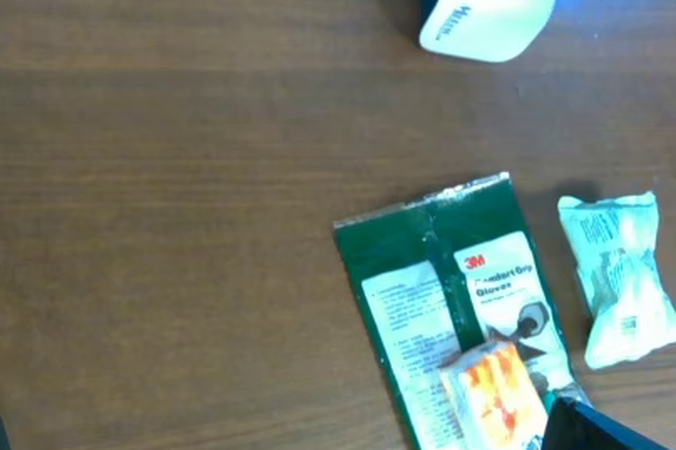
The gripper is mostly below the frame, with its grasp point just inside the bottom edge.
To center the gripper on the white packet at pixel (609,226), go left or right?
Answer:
right
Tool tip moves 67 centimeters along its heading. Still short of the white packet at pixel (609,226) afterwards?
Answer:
no
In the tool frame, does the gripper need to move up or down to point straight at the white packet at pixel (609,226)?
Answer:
down
